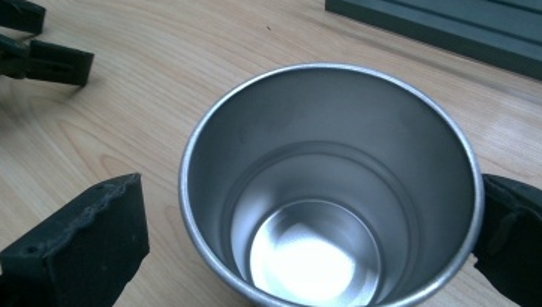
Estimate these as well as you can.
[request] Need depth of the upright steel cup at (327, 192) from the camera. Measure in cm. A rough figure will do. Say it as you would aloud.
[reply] sixteen centimetres
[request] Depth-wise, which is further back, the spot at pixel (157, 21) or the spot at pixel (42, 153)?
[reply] the spot at pixel (157, 21)
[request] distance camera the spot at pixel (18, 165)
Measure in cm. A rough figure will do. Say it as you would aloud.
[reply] twenty centimetres
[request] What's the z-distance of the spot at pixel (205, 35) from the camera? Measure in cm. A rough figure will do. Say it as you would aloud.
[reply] twenty-six centimetres
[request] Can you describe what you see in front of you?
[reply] I see an open, round metal cup standing on a light wood-grain surface, with its shiny inside bottom visible. Dark gripper fingers are on either side of it. A dark, flat, ridged object is in the top right, and some other dark pieces are in the top left.
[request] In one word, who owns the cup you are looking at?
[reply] Unknown
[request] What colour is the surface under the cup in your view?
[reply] The surface is light brown.
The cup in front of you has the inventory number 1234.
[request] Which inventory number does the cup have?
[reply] Inventory number 1234
